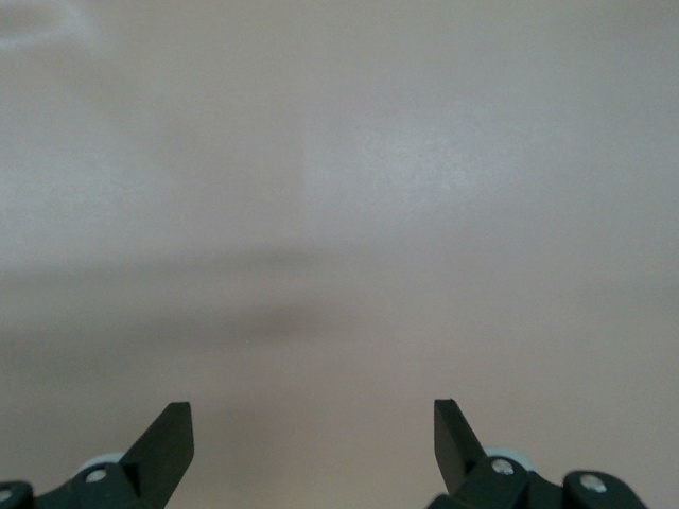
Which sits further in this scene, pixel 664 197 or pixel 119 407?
pixel 119 407

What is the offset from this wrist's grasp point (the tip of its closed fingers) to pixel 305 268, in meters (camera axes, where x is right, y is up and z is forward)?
(-0.044, 0.041, 0.440)

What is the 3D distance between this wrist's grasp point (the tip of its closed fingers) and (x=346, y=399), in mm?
491

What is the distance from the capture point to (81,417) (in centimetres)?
63.6

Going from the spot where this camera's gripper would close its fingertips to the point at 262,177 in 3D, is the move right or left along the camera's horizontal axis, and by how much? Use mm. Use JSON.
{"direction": "left", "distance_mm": 103}

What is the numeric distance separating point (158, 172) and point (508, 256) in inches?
20.54

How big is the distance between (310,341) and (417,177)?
28.8cm

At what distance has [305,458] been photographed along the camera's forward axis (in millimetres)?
641

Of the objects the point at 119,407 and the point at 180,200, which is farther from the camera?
the point at 119,407

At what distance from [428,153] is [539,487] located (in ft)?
1.72

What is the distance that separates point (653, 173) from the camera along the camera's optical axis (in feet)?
1.89

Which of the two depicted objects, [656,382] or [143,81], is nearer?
[143,81]

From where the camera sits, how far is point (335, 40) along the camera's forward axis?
565 millimetres

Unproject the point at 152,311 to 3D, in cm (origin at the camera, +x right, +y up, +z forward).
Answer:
(-28.6, -8.3, 61.5)

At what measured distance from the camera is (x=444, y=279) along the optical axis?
0.60m

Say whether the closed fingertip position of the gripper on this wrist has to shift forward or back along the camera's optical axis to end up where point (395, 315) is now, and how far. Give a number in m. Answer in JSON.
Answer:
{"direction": "forward", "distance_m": 0.446}

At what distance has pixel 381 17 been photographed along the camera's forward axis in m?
0.56

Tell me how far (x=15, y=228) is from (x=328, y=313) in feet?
1.57

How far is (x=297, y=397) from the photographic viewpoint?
62.8 centimetres

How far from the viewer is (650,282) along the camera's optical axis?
59.6 cm

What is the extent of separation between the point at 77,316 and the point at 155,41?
41.8 centimetres

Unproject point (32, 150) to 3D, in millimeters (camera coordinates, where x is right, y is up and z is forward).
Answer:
(-447, 153, 586)

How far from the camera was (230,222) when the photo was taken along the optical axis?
59.8 centimetres

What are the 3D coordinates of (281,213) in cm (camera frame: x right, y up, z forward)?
(-8.8, 6.1, 59.5)

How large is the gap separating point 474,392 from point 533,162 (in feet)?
1.15
